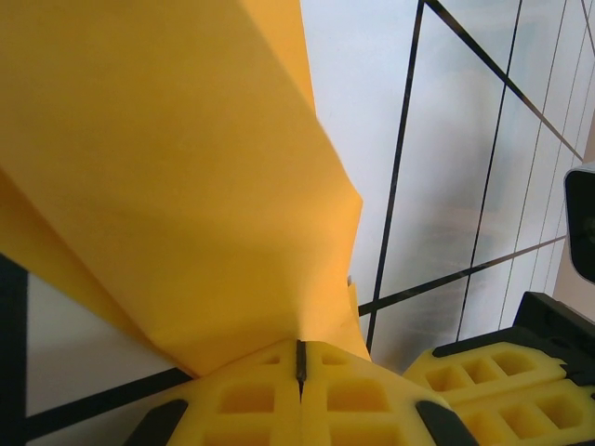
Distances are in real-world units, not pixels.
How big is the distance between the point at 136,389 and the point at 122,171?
39 millimetres

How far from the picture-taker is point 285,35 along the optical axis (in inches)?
2.80

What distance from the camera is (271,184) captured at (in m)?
0.074

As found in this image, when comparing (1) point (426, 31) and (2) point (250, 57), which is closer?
(2) point (250, 57)

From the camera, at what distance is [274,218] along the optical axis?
0.251ft

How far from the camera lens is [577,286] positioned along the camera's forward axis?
51.6 centimetres

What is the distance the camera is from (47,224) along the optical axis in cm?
5.0

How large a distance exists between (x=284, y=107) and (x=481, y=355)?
111 millimetres

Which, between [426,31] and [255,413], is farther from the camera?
[426,31]

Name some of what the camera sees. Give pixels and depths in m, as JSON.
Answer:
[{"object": "paper", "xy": [186, 167], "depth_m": 0.060}]

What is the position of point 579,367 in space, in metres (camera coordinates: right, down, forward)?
(0.091, 0.046, 0.117)

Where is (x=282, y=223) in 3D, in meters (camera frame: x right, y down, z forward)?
(-0.003, 0.000, 0.078)

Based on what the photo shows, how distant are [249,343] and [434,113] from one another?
0.338 feet

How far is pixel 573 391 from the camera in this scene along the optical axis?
108mm

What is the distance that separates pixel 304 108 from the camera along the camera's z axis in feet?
0.251

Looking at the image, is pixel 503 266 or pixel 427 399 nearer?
pixel 427 399

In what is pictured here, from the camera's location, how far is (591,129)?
47.9 cm
